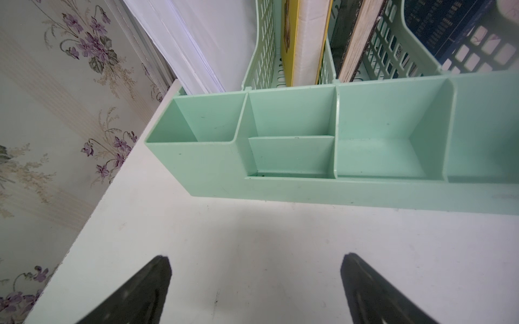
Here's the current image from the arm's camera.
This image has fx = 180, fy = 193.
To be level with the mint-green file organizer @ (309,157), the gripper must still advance 9.6 centimetres.
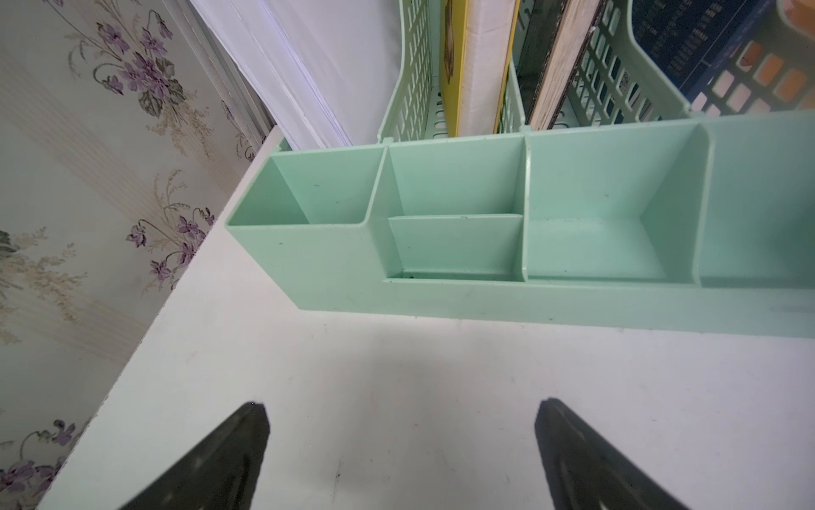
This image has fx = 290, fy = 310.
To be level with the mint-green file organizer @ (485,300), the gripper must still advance 7.7 centimetres.
